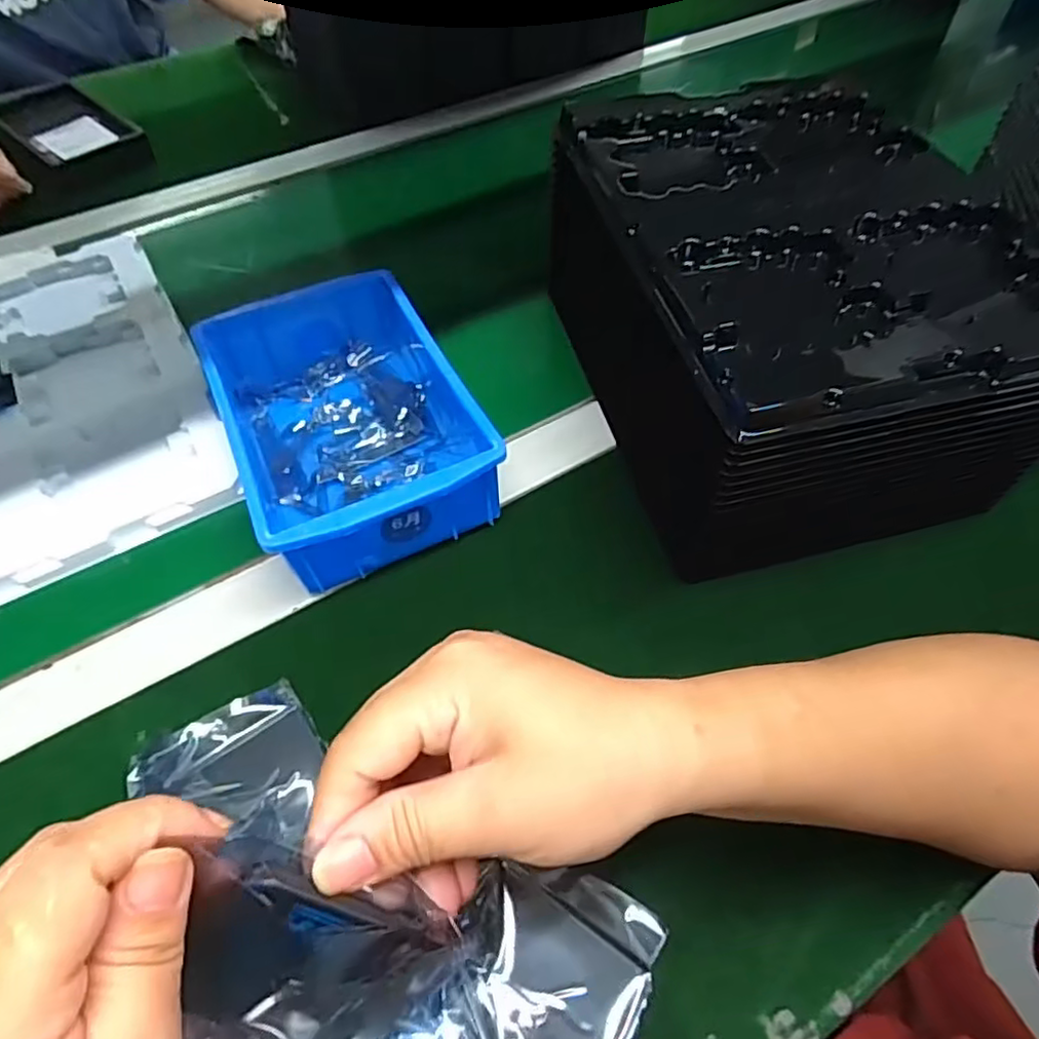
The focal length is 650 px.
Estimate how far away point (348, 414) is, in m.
0.371
